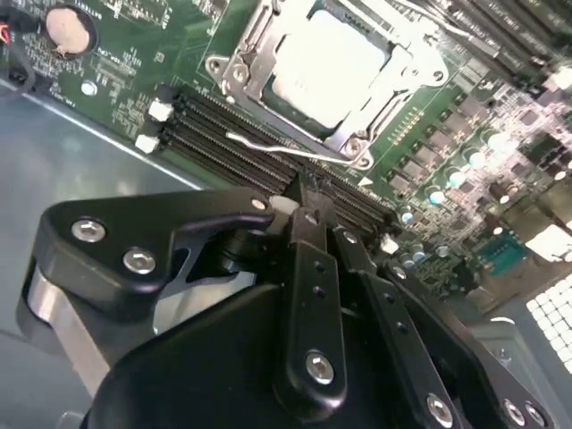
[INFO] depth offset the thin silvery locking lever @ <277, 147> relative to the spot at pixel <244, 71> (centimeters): 2.6
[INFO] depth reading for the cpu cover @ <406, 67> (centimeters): 16.6
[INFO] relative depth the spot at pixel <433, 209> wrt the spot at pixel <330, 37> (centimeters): 5.5
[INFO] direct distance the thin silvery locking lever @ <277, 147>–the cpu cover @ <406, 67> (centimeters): 7.5
